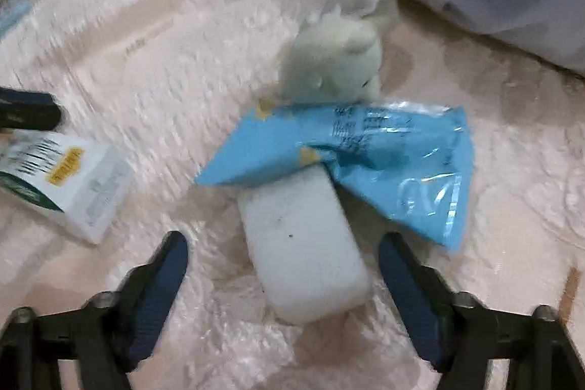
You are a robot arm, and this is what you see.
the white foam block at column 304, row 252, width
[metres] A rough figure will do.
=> roughly 0.04 m
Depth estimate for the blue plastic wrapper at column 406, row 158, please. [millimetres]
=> roughly 122 mm
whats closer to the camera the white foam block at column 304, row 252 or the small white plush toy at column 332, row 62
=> the white foam block
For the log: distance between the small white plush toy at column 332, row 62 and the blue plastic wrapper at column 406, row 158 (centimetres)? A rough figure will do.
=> roughly 6 cm
